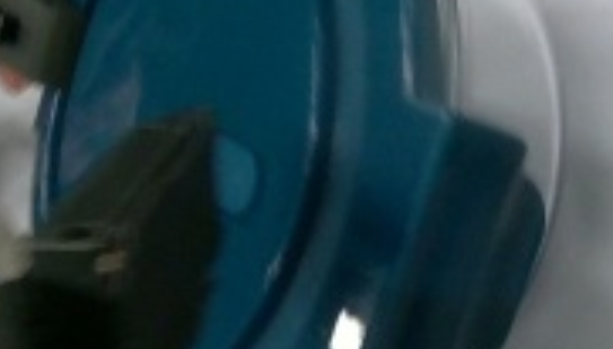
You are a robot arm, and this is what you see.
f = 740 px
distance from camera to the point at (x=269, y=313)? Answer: ~13.1 cm
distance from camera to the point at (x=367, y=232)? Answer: ~11.6 cm
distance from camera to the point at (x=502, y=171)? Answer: ~11.2 cm
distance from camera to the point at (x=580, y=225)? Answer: ~17.9 cm
